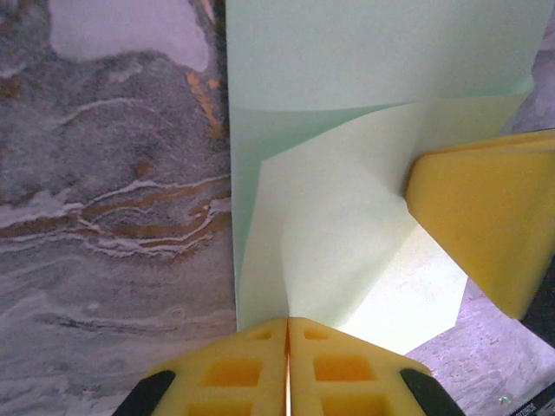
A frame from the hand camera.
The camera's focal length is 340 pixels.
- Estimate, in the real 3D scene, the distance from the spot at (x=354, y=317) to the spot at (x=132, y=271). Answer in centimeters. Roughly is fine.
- I get 7 cm.
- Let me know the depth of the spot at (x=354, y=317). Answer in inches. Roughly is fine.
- Looks like 4 in.
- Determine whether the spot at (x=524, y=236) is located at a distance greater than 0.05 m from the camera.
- Yes
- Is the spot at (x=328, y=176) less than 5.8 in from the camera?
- Yes
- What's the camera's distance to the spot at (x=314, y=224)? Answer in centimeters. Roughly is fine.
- It's roughly 8 cm from the lens.
